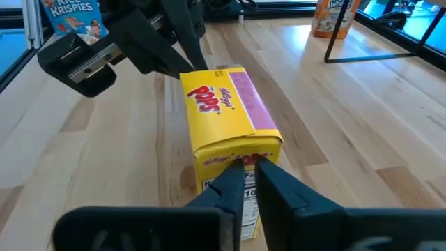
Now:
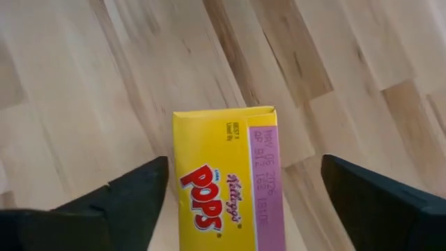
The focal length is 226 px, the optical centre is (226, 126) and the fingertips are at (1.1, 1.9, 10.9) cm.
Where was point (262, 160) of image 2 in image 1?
[240, 83]
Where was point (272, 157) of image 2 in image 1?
[246, 82]
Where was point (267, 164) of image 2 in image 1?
[244, 84]
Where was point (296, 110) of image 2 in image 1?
[294, 171]
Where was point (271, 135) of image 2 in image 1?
[243, 75]
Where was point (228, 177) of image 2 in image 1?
[219, 89]
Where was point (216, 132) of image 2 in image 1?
[210, 74]
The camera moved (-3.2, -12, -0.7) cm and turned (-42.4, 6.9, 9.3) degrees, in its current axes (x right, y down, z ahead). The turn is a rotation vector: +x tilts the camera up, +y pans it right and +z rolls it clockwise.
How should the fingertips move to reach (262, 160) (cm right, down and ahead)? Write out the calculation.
Same point in image 1: (240, 83)
Lens distortion: small
With the camera's turn undone = (240, 83) rotated by (42.4, -6.9, -9.3) degrees = (179, -176)
Parallax in y = -176 - 160 = -336 px
Pixels from centre = -176 - 126 = -302 px
Depth = (focal length · move down - pixels from centre · move ahead) / parallax = (226 · (-12) - (-302) · (-0.7)) / (-336) = (-2712 - 211.4) / (-336) = -2923.4 / (-336) = 8.7 cm
Right of the camera = (x - centre x) · depth / focal length = (262 - 226) · 8.7 / 226 = 1.4 cm
Down from the camera = (y - centre y) · depth / focal length = (160 - 126) · 8.7 / 226 = 1.3 cm
From the fingertips = (right, down, depth) - fingertips = (1.4, 1.3, 8.7) - (1.1, 1.9, 10.9) = (0.3, -0.6, -2.2) cm
Between the fingers? maybe
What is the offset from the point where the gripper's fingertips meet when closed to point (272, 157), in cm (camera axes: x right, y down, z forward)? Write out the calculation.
Same point in image 1: (246, 82)
Lens distortion: small
With the camera's turn undone = (246, 82) rotated by (42.4, -6.9, -9.3) degrees = (189, -180)
Parallax in y = -180 - 157 = -337 px
Pixels from centre = -180 - 126 = -306 px
Depth = (focal length · move down - pixels from centre · move ahead) / parallax = (226 · (-12) - (-306) · (-0.7)) / (-337) = (-2712 - 214.2) / (-337) = -2926.2 / (-337) = 8.7 cm
Right of the camera = (x - centre x) · depth / focal length = (272 - 226) · 8.7 / 226 = 1.8 cm
Down from the camera = (y - centre y) · depth / focal length = (157 - 126) · 8.7 / 226 = 1.2 cm
From the fingertips = (right, down, depth) - fingertips = (1.8, 1.2, 8.7) - (1.1, 1.9, 10.9) = (0.7, -0.7, -2.2) cm
Between the fingers? maybe
